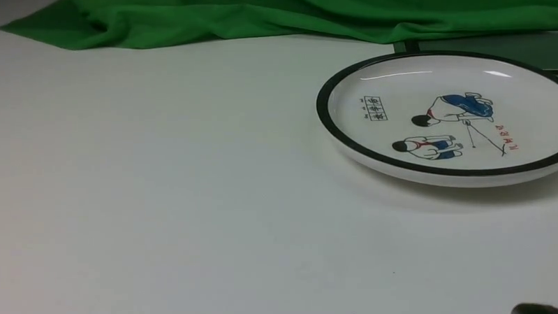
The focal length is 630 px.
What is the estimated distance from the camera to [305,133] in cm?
46.6

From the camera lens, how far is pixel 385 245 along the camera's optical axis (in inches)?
13.86

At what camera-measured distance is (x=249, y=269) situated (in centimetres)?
34.2

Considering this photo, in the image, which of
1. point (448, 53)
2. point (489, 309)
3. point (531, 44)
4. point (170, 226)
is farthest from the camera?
point (531, 44)

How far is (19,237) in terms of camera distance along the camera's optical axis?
379 mm

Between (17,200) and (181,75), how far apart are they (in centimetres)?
20.0

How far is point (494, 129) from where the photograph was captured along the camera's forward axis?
444 mm

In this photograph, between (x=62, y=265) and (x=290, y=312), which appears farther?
(x=62, y=265)

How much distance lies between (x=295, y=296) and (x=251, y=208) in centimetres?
8.3

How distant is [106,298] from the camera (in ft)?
1.08

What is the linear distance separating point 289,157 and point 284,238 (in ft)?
0.29

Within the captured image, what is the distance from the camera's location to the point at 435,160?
412mm

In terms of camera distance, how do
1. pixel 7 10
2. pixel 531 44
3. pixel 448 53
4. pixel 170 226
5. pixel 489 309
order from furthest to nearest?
pixel 7 10 > pixel 531 44 > pixel 448 53 > pixel 170 226 > pixel 489 309

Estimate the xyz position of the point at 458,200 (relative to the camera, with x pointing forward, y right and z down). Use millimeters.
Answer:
(385, 111, 27)

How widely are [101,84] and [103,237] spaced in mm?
217

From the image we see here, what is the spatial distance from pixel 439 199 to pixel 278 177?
0.347 ft

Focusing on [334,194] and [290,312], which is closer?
[290,312]

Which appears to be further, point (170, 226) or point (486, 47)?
point (486, 47)

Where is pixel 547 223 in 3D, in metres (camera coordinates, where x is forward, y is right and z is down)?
(0.361, 0.157, 0.039)

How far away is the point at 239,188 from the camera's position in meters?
0.41

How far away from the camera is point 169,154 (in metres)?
0.45

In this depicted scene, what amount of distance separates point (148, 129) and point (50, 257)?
0.15 meters

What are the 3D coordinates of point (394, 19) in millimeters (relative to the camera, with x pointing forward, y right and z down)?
(614, 112, -133)
